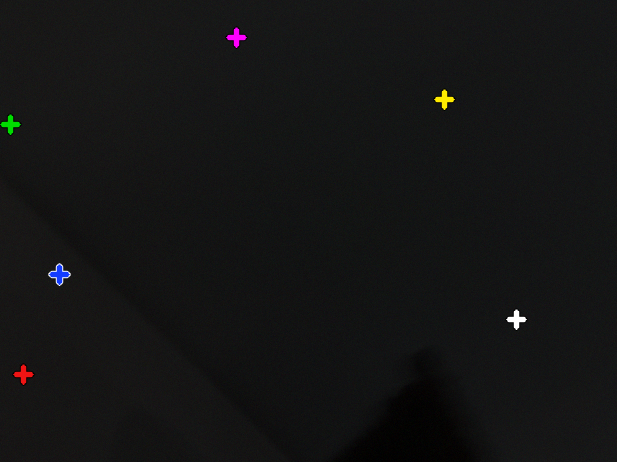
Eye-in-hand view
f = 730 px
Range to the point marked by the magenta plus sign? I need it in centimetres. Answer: roughly 31.0 cm
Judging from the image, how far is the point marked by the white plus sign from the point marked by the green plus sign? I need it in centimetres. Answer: roughly 28.5 cm
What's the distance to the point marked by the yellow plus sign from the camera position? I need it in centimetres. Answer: roughly 34.1 cm
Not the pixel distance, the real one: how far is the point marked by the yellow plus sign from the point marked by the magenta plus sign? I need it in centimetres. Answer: roughly 10.1 cm
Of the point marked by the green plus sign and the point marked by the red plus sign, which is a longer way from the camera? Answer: the point marked by the green plus sign
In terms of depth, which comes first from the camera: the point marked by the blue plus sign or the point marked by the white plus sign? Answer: the point marked by the blue plus sign
